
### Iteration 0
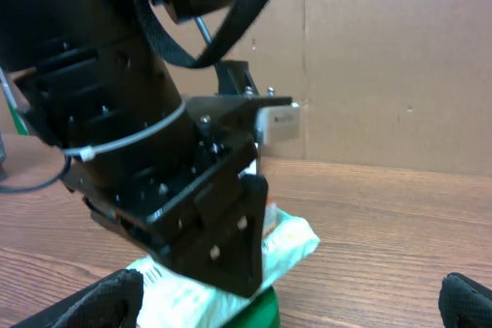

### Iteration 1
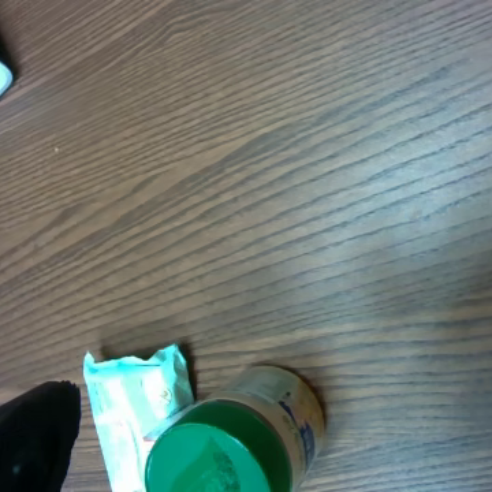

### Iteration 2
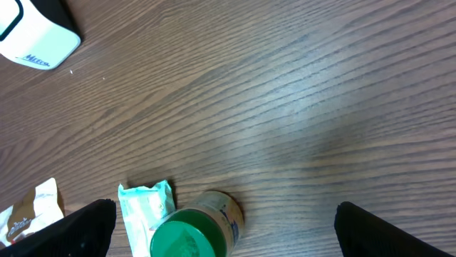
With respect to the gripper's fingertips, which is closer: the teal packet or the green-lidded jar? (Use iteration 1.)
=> The green-lidded jar
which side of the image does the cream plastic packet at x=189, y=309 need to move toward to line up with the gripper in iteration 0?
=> Right
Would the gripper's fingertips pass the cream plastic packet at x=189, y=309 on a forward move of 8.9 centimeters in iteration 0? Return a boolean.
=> True
